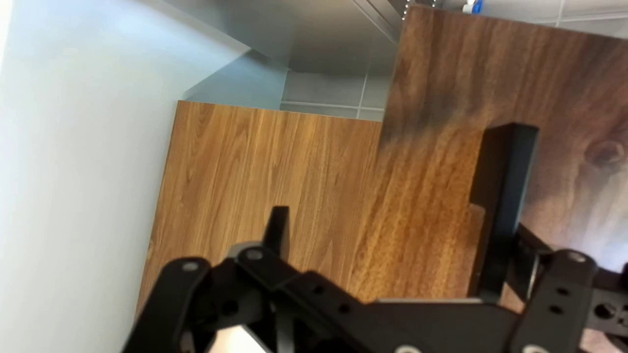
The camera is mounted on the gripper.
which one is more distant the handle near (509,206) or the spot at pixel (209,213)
spot at pixel (209,213)
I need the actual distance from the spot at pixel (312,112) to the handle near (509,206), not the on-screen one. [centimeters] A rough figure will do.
92
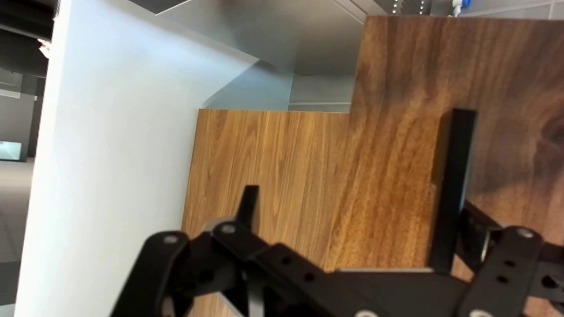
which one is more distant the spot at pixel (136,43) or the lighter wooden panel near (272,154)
spot at pixel (136,43)
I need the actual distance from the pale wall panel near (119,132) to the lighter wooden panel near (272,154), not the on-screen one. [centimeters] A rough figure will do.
37
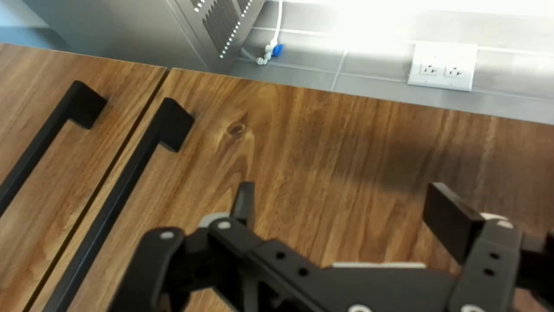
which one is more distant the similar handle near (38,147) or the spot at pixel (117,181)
similar handle near (38,147)
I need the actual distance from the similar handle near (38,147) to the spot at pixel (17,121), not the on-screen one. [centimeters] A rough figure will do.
11
